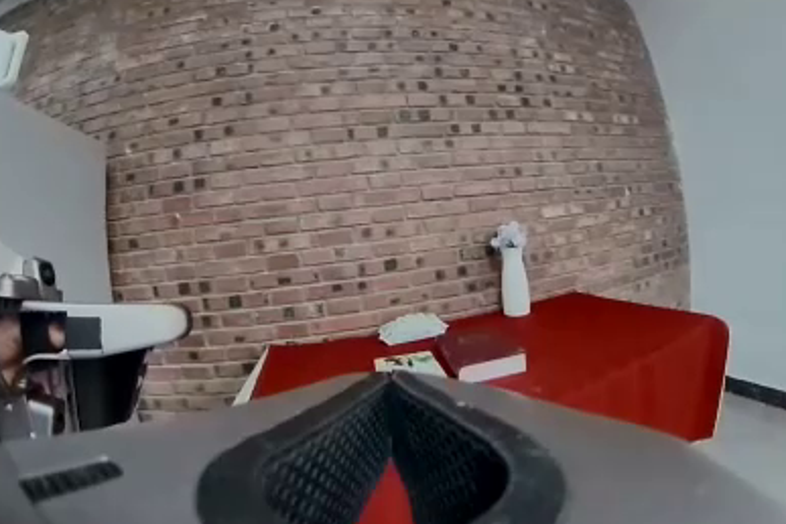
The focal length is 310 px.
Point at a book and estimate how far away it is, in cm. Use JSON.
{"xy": [476, 354], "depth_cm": 63.8}
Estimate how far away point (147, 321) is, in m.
0.151
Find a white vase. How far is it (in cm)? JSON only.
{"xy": [516, 299], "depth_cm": 99.7}
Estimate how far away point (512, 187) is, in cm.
114.1
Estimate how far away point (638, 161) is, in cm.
128.4
